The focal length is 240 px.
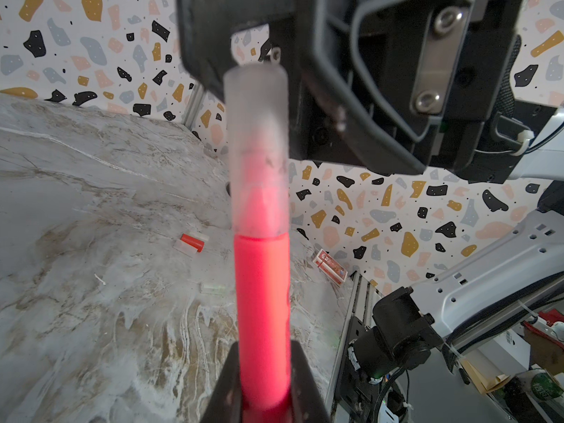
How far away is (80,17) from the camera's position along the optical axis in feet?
1.491

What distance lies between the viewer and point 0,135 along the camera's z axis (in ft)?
1.090

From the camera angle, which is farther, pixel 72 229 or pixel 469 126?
pixel 72 229

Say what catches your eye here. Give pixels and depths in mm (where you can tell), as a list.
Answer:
- red-orange cap [192,241]: 386 mm
- frosted clear cap [257,146]

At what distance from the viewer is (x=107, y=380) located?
0.207m

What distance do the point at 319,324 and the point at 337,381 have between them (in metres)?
0.093

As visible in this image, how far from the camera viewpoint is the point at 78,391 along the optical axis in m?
0.190

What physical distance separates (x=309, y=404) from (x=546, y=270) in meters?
0.404

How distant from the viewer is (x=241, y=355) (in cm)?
6.4

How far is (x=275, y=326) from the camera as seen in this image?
62mm

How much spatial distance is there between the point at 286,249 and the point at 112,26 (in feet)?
2.258

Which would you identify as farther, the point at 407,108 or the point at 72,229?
the point at 72,229

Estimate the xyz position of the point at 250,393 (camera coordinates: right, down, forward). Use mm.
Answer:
(-9, 48, 64)

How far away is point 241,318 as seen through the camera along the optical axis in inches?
2.48

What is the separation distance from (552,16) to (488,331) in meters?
0.618

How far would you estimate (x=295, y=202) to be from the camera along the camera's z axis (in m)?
0.755

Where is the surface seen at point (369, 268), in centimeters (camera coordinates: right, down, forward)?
(25.4, 15.8, 70.2)

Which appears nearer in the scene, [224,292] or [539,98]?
[224,292]
